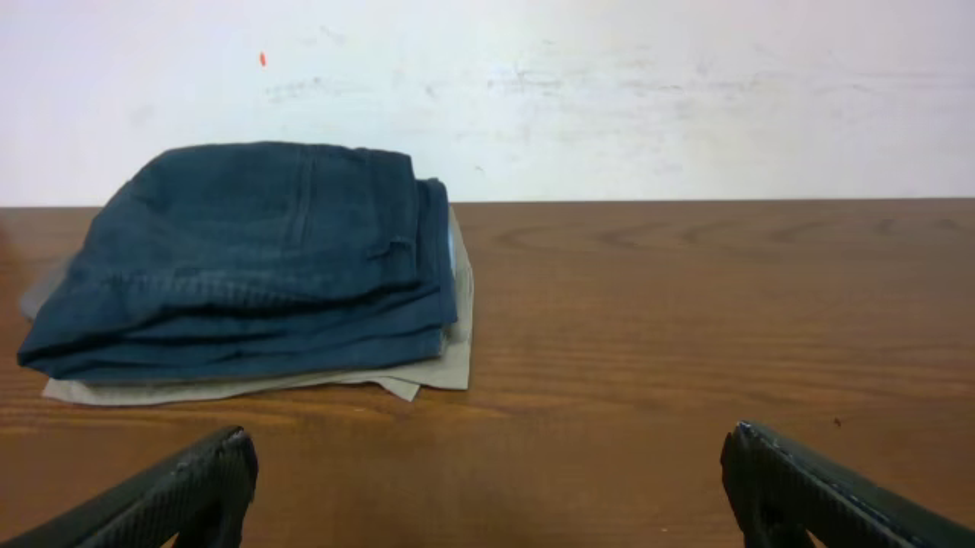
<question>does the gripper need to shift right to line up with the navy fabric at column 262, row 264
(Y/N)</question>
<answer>N.</answer>
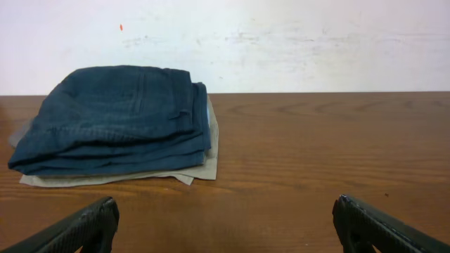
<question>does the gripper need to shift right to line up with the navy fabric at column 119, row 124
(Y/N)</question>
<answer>N.</answer>
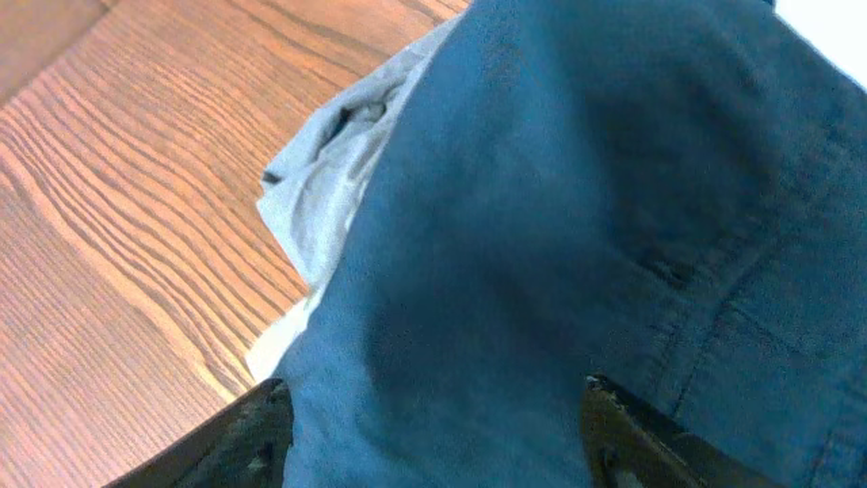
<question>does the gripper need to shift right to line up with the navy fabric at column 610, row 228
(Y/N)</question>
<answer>Y.</answer>
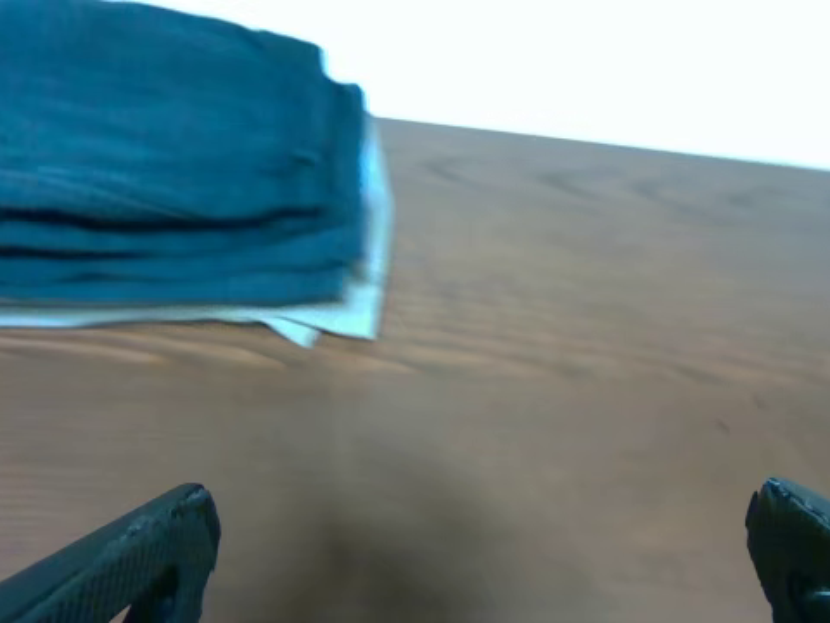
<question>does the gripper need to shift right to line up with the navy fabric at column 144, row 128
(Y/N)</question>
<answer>N.</answer>
